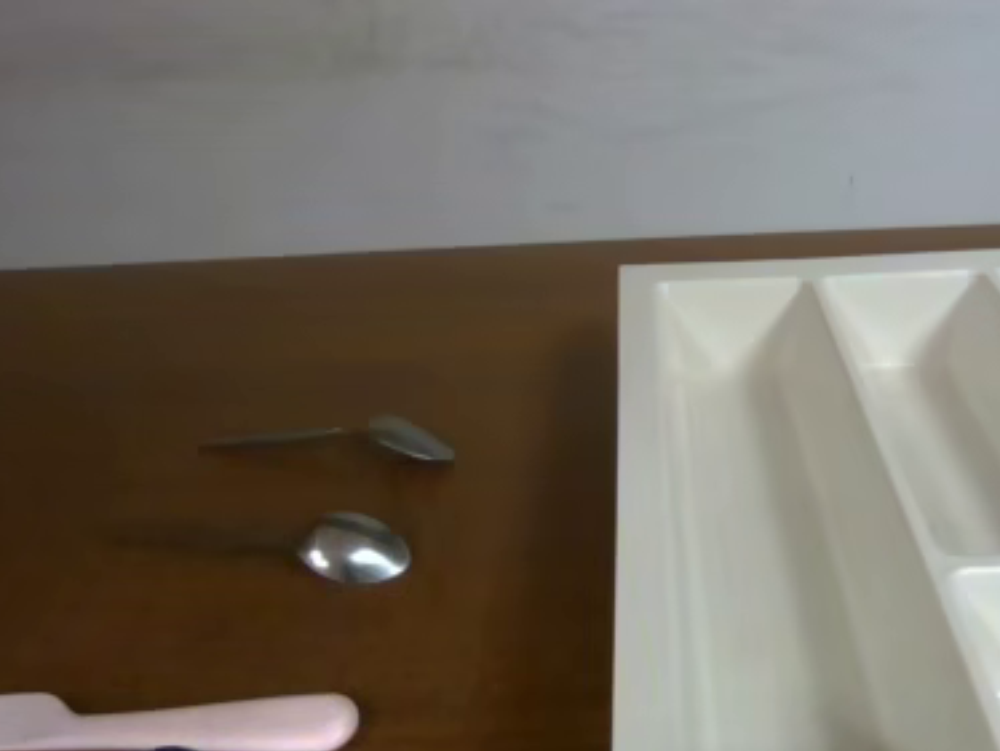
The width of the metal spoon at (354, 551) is 1 inch.
